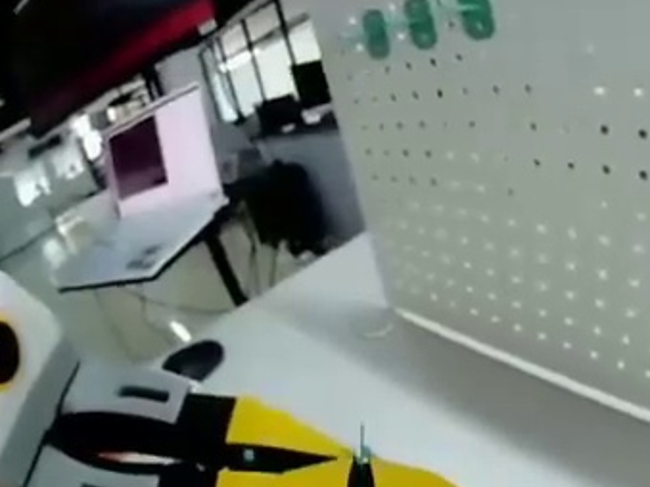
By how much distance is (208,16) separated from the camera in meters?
0.540

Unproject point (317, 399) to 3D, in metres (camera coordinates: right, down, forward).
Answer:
(-0.010, 0.159, 0.394)

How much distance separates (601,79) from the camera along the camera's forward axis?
184 mm

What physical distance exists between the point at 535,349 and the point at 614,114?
22.1cm

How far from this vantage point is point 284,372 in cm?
45.0

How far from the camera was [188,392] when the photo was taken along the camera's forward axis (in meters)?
0.147

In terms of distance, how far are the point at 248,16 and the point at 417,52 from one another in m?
5.316

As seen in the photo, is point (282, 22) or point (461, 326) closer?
point (461, 326)

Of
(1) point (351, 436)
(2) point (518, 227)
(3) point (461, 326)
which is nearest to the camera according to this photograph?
(2) point (518, 227)

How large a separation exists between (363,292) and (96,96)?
25.15 inches

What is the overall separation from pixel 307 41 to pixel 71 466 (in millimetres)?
5032

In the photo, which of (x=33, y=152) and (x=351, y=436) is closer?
(x=351, y=436)

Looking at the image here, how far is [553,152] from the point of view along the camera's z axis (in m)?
0.236

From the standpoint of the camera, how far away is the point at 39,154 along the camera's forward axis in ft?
14.419

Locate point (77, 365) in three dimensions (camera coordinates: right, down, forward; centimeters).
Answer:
(-11.4, 5.3, 15.5)

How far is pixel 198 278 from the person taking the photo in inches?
110.38

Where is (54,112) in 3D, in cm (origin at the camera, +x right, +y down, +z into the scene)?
(-60.9, -30.1, 73.1)

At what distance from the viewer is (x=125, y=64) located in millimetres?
621

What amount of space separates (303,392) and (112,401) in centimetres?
29.1

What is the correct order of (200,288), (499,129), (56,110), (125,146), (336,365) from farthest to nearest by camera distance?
(200,288) > (125,146) > (56,110) > (336,365) > (499,129)

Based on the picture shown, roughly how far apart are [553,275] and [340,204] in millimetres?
2292

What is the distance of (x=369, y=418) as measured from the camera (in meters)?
0.351

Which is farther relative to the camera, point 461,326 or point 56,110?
point 56,110
